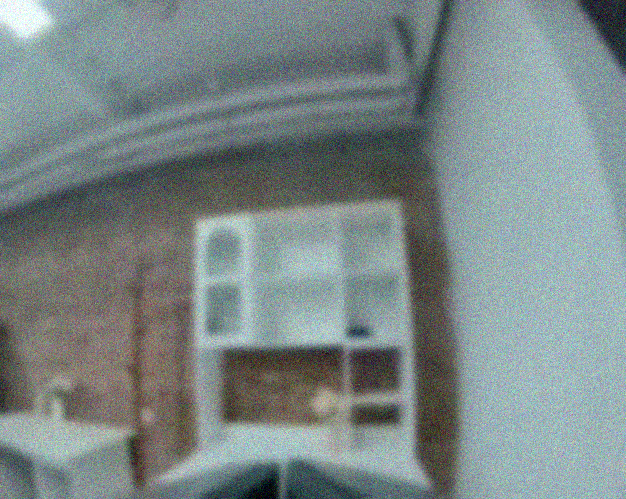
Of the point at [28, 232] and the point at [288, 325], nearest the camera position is the point at [288, 325].
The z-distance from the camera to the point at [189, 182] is 1.98 m.
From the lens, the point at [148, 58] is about 1.63 m away.
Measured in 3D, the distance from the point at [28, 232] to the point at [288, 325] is 2.38 m.
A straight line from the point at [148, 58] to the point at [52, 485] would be 2.42 m long.
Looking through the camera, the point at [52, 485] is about 0.97 m away.
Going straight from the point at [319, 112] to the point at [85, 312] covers 1.96 m.
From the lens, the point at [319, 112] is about 1.71 m away.
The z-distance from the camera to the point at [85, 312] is 1.81 m.
